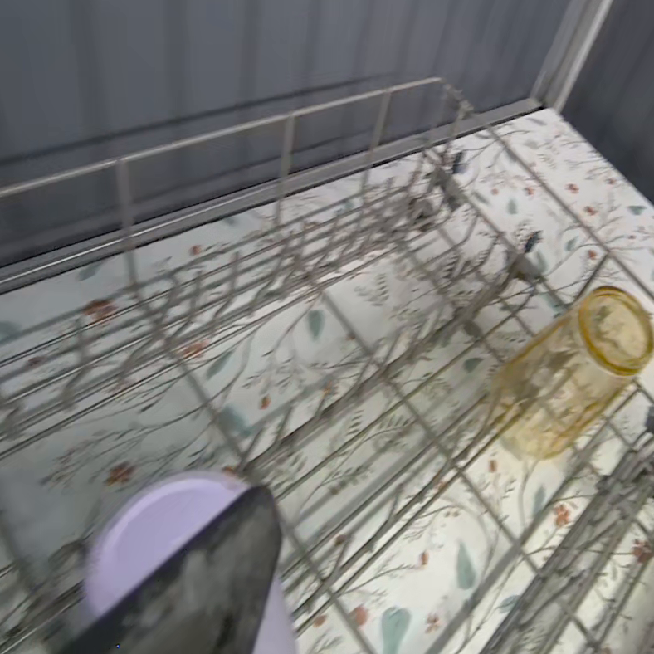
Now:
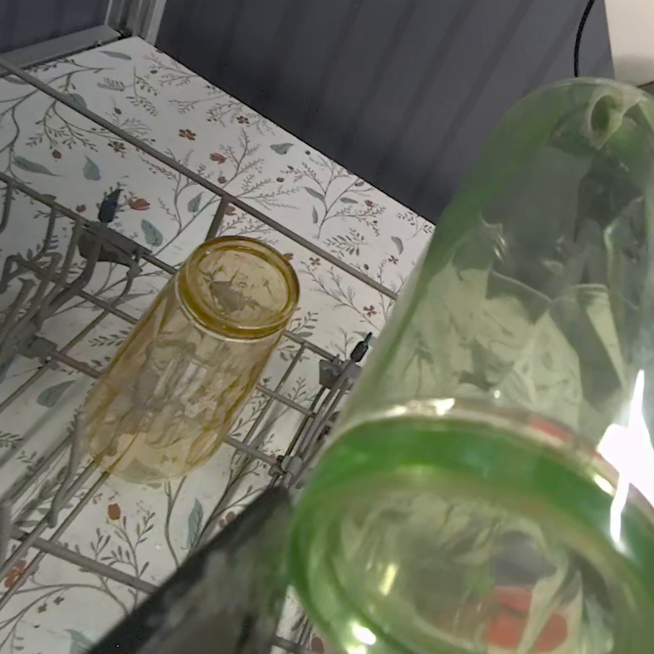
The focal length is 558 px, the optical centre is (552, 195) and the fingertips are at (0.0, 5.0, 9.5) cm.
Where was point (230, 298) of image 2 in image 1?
[601, 335]
